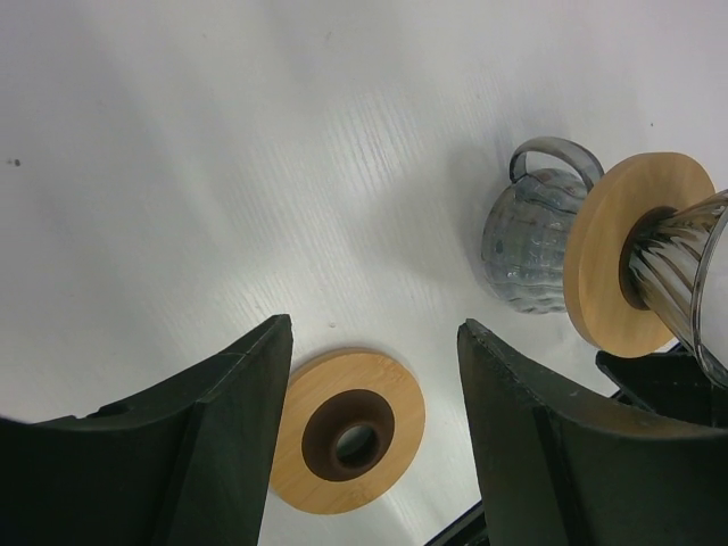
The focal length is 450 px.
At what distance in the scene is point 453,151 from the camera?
307 millimetres

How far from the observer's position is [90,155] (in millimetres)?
223

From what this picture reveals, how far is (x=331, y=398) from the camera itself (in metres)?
0.293

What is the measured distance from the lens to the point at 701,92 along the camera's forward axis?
399 millimetres

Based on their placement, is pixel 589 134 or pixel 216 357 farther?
pixel 589 134

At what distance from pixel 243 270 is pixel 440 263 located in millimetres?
138

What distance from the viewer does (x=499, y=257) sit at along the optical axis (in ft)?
1.020

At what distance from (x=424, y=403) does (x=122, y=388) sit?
207 mm

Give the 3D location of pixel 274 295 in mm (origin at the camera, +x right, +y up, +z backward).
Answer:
(-59, -13, -276)

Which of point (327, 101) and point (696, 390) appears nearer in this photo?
point (327, 101)

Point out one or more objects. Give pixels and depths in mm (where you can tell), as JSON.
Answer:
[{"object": "wooden disc", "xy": [347, 432], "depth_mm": 305}, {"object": "glass server", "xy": [532, 240]}]

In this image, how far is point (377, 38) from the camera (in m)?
0.270

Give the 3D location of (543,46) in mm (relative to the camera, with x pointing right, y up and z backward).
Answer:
(126, 166, -320)

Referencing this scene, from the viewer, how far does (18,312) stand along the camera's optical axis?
0.733ft

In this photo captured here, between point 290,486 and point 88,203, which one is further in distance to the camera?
point 290,486

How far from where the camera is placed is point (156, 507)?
0.211 feet

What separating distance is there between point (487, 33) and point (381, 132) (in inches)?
4.11

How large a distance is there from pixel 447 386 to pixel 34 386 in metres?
0.265
